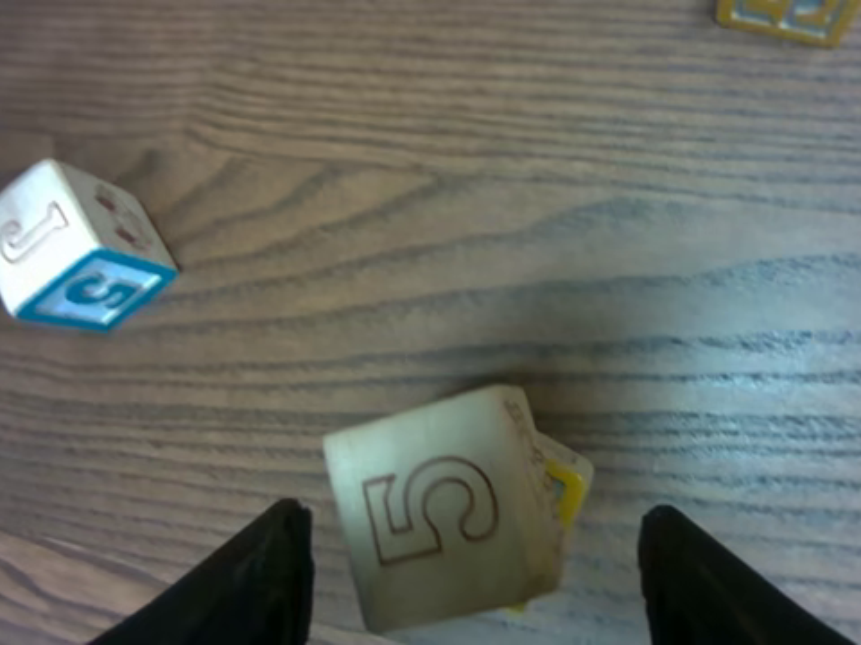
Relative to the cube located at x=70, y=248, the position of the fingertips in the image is lower.
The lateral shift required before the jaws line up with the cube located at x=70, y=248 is 103 millimeters left.
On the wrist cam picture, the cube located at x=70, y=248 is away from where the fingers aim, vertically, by 28 millimeters up.
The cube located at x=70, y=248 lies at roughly 142 millimeters from the camera.
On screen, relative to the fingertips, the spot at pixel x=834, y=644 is lower.
